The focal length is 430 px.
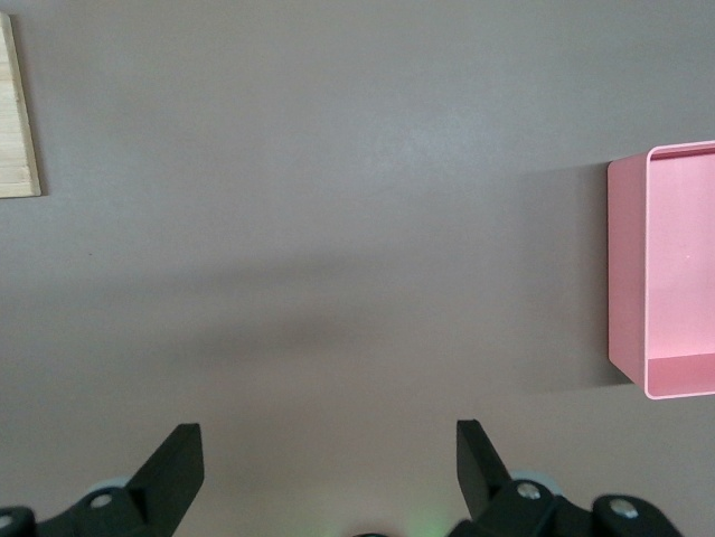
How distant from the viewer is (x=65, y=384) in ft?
2.179

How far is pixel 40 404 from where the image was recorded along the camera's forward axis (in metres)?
0.670

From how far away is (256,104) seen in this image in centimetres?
59.7

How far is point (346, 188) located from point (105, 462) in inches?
22.74

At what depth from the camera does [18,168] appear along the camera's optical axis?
1.951ft

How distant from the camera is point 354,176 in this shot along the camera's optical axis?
0.612m

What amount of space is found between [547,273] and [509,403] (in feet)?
0.684

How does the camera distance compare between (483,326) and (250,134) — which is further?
(483,326)

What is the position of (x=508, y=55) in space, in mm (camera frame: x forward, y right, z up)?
(585, 205, 290)

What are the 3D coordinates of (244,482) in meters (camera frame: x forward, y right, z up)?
(0.690, -0.181, -0.344)

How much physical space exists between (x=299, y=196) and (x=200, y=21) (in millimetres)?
266

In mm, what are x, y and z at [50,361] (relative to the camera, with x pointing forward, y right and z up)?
(658, -470, -143)

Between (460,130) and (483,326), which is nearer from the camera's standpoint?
(460,130)

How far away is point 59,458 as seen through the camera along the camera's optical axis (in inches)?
26.96

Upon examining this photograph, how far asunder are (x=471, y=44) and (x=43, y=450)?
0.888 m

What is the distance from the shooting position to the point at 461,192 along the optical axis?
2.018ft

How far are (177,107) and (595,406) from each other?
30.00 inches

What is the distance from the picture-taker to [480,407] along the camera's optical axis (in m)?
0.667

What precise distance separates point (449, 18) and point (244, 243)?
0.418 m

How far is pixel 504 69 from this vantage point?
1.928 feet
